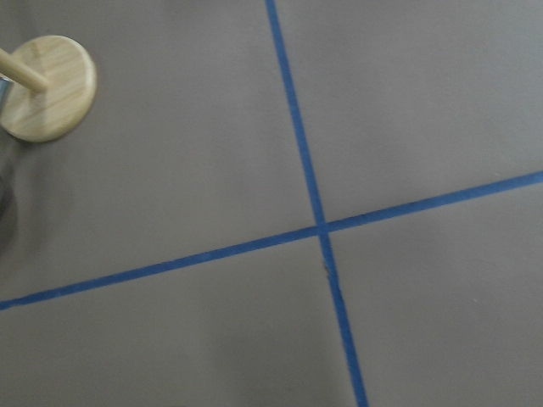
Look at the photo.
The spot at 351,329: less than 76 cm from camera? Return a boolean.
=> True
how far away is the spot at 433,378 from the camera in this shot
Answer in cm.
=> 34.3 cm
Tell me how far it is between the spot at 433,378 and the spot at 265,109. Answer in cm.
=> 30.1 cm
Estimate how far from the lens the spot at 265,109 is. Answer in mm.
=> 413 mm
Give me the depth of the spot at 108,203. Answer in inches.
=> 16.8 in
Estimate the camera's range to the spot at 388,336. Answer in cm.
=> 35.5 cm
